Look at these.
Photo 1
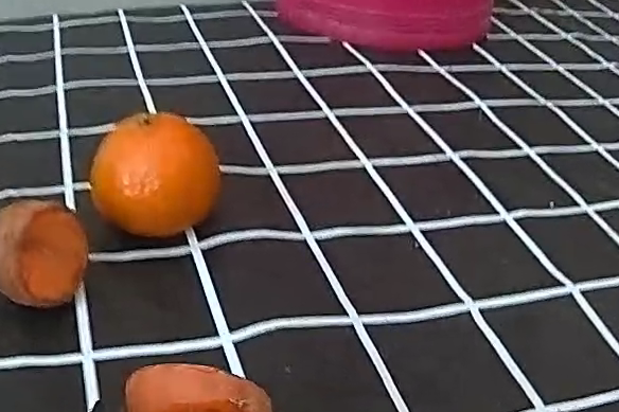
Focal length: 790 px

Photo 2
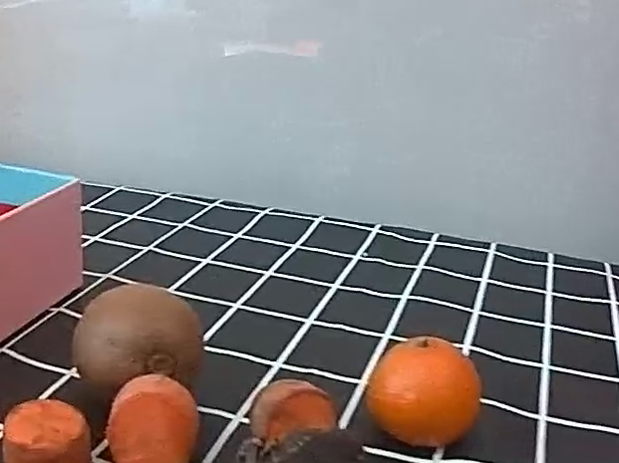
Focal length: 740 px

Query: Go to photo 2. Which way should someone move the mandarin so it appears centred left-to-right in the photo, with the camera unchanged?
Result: left
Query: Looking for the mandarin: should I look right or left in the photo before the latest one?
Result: left
